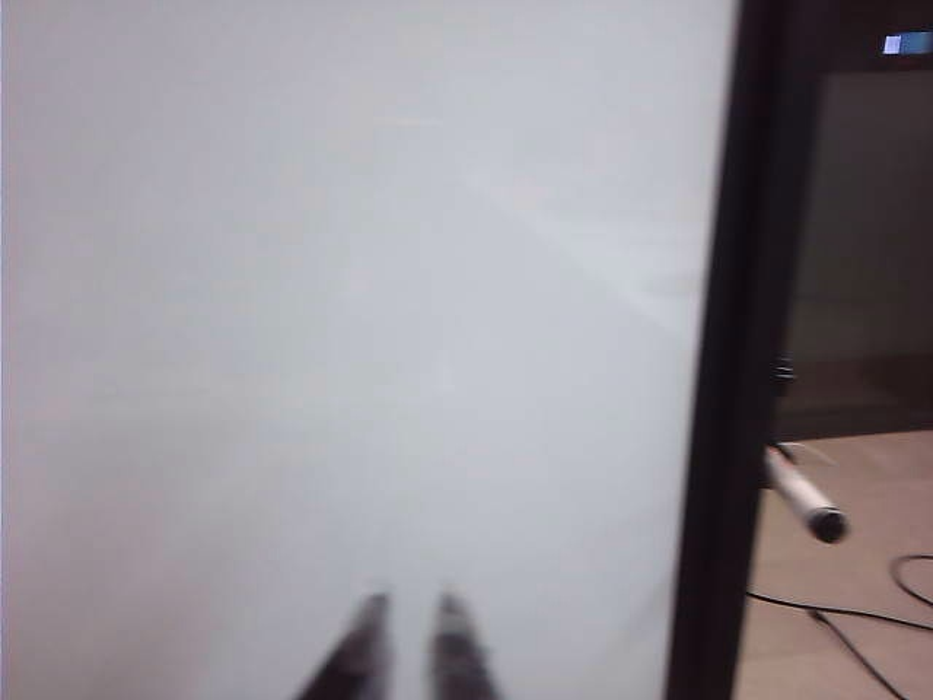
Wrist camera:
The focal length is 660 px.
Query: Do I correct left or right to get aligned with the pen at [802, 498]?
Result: Right!
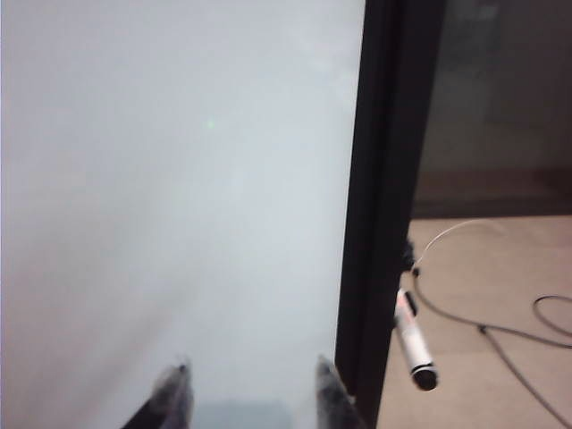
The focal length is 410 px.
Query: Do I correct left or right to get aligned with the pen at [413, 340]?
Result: Right!
